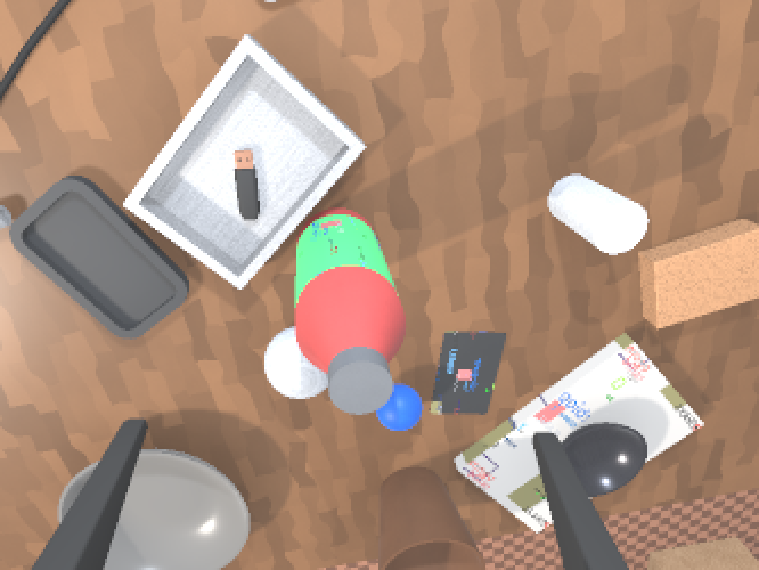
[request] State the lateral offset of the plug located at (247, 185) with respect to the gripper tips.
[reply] 0.070 metres left
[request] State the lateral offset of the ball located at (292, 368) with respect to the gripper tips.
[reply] 0.039 metres left
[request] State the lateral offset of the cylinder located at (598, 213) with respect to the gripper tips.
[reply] 0.157 metres right
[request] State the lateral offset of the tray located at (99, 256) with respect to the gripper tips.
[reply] 0.183 metres left
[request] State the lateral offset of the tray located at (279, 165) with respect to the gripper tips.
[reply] 0.049 metres left
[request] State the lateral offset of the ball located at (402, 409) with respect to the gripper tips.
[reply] 0.046 metres right
